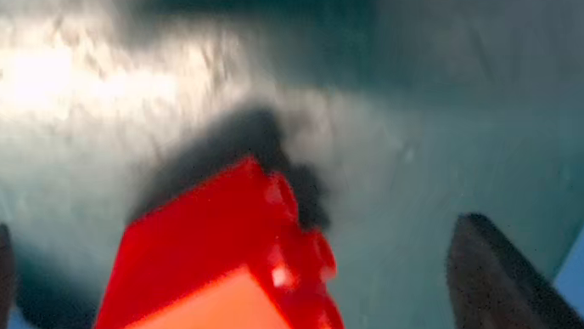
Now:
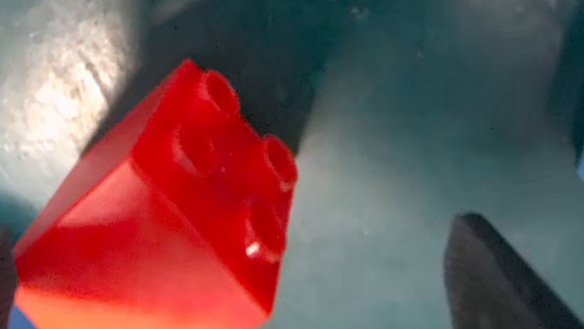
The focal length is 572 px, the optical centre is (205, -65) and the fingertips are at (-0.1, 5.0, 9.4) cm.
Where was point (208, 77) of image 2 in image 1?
[270, 186]
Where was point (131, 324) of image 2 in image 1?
out of view
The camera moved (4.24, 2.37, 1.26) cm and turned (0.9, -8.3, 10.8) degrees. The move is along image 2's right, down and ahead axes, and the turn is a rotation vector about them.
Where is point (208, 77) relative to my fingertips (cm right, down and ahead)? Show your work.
Match in image 1: (270, 186)
Lens distortion: small
With the camera's turn undone = (270, 186) rotated by (-0.9, 8.3, -10.8) degrees = (406, 180)
Parallax in x = 406 − 208 = 198 px
Pixels from centre = 406 − 205 = 201 px
Depth = (focal length × move right − pixels from centre × move ahead) ÷ parallax = (572 × 4.24 − 201 × 1.26) ÷ 198 = (2425.28 − 253.26) ÷ 198 = 2172.02 ÷ 198 = 11.0 cm
Right of the camera = (x − centre x) × depth ÷ focal length = (208 − 205) × 11.0 ÷ 572 = 0.1 cm
Down from the camera = (y − centre y) × depth ÷ focal length = (77 − (-65)) × 11.0 ÷ 572 = 2.7 cm
From the fingertips = (right, down, depth) − fingertips = (0.1, 2.7, 11.0) − (-0.1, 5.0, 9.4) = (0.2, -2.3, 1.6) cm
Between the fingers? no
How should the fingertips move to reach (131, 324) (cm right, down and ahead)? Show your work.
Match in image 1: out of view, so can't triangulate
Estimated depth ≈ 9.6 cm
Right of the camera ≈ -1.2 cm
Down from the camera ≈ 6.1 cm
From the fingertips = (right, down, depth) − fingertips = (-1.2, 6.1, 9.6) − (-0.1, 5.0, 9.4) = (-1.1, 1.1, 0.2) cm
Between the fingers? maybe
